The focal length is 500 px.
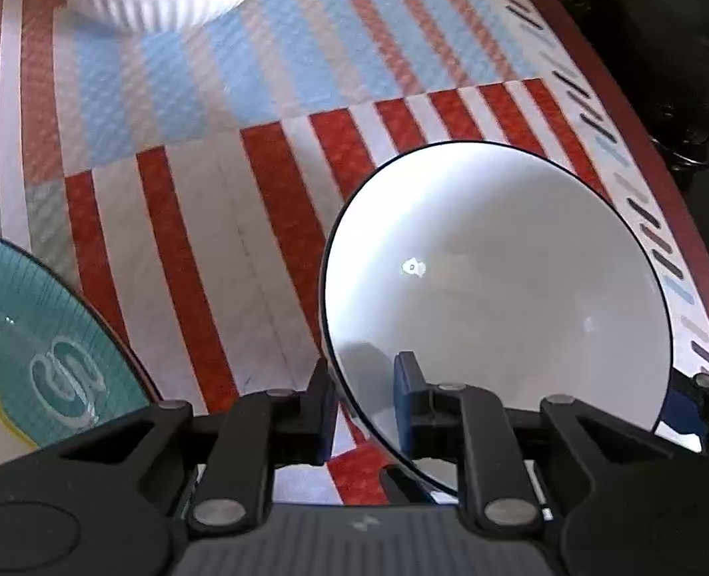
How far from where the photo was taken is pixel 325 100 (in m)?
0.223

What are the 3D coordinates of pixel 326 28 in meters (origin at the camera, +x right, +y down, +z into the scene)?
(-0.015, -0.138, 0.237)

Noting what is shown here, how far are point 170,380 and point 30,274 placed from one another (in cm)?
6.6

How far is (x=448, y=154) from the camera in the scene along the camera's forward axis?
151mm

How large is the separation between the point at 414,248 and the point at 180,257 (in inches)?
3.59

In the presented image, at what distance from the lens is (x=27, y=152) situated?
7.11 inches

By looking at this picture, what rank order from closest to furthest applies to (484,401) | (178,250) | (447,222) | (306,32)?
(484,401), (447,222), (178,250), (306,32)

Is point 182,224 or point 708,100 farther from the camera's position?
point 708,100

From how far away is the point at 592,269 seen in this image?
0.537 ft

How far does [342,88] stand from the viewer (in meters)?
0.227

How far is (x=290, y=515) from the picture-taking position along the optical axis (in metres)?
0.063

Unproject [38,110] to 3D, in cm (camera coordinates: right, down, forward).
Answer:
(-14.9, -8.2, 18.7)

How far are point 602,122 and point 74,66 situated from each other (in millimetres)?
299

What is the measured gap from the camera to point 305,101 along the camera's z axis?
220 millimetres

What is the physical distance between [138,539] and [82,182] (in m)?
0.174

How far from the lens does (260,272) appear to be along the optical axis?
192mm

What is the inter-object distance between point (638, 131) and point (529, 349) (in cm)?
20.1

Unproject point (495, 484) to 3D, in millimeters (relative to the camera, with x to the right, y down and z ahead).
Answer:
(21, 29, 67)

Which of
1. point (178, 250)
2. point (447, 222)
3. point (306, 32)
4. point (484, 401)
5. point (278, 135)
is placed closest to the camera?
point (484, 401)

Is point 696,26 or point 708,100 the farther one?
point 708,100

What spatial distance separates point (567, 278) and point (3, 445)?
8.20 inches

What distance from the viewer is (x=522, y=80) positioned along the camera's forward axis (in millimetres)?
259

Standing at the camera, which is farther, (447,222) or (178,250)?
(178,250)
